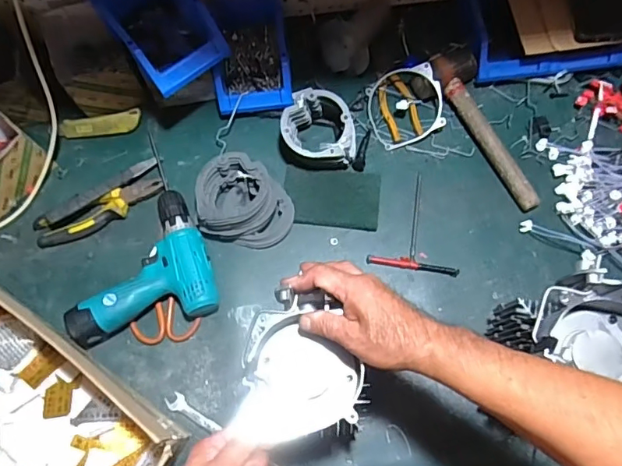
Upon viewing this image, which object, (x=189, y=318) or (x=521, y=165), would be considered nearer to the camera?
(x=189, y=318)

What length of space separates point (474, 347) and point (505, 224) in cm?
37.8

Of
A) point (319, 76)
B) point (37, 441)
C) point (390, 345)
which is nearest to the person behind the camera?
point (390, 345)

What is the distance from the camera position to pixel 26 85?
0.725m

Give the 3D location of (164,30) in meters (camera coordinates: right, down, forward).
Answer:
(-0.217, -0.301, 0.727)

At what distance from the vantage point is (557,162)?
74.2 cm

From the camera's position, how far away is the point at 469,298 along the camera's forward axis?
2.292 feet

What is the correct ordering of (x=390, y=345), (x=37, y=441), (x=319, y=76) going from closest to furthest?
(x=390, y=345) → (x=37, y=441) → (x=319, y=76)

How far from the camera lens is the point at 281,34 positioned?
0.745 m

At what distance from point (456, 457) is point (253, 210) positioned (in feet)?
1.376

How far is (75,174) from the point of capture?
0.758 meters

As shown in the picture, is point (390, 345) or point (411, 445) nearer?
point (390, 345)

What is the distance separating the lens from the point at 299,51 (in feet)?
2.589

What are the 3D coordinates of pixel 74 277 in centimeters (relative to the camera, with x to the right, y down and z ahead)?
(-34.3, 6.5, 70.9)

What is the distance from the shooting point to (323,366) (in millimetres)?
507

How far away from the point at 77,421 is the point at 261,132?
0.481 metres

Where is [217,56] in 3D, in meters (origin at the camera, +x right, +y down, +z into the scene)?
(-0.129, -0.242, 0.670)

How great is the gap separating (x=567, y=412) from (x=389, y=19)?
694 mm

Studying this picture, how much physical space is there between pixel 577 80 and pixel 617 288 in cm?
43.9

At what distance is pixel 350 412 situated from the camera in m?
0.455

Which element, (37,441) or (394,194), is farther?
(394,194)

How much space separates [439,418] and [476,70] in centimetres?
51.9

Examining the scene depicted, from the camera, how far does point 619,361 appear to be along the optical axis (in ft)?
1.561
